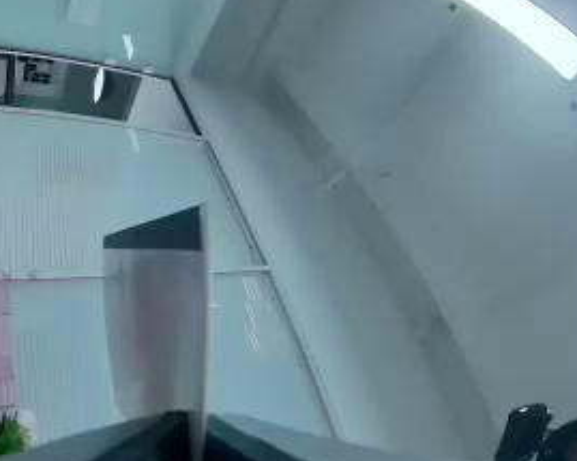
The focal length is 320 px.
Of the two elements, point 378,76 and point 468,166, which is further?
point 378,76

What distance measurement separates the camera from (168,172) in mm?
1927

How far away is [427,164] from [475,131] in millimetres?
415

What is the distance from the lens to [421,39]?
2546mm

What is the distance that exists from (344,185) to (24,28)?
2981 millimetres

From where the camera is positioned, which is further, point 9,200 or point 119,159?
point 119,159

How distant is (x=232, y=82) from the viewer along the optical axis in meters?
3.404

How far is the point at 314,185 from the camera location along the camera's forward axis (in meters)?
3.138

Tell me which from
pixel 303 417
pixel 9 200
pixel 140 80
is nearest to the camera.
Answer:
pixel 9 200

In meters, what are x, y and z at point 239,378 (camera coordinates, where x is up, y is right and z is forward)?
(-0.658, -0.196, 1.337)

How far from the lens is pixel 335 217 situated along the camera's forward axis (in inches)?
117.53

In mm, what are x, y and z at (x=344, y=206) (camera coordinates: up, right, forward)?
(216, 510, 3047)

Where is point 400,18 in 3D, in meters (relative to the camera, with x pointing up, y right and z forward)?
(1.824, 1.041, 2.660)

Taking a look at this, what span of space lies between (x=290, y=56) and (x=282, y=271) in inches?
104.56

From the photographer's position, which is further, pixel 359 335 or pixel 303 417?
pixel 359 335

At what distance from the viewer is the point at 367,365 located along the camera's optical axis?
2.013 m

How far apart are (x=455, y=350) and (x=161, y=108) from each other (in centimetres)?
317.2

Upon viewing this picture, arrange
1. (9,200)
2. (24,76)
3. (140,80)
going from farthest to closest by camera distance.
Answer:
(140,80)
(24,76)
(9,200)

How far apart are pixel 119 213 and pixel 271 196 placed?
127.1 cm

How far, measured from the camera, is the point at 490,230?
7.224ft

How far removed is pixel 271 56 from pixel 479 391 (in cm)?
361.4

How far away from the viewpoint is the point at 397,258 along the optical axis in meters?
2.678

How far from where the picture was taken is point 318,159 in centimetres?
329.6
